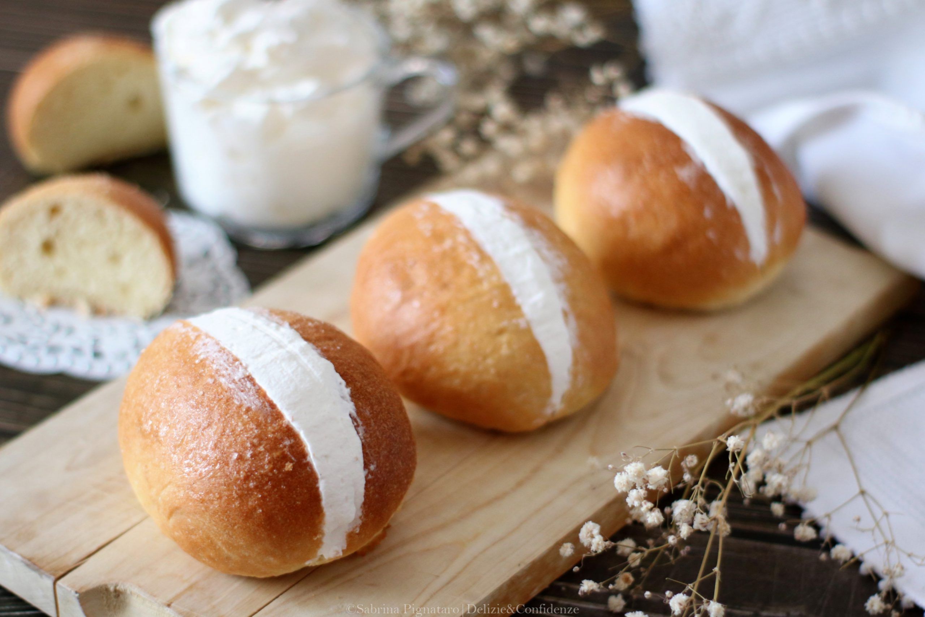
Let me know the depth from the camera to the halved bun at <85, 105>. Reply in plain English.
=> It's about 58.8cm away.
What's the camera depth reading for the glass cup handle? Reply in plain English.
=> Depth: 61.2cm.
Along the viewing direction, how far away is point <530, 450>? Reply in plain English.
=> It's 45.4cm away.
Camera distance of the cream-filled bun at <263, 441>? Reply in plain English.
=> Maybe 39.3cm.
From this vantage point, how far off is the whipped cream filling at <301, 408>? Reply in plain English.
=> About 39.7cm.
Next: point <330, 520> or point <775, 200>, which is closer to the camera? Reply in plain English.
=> Point <330, 520> is closest.
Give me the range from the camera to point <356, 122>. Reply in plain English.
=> I'd say 55.3cm.
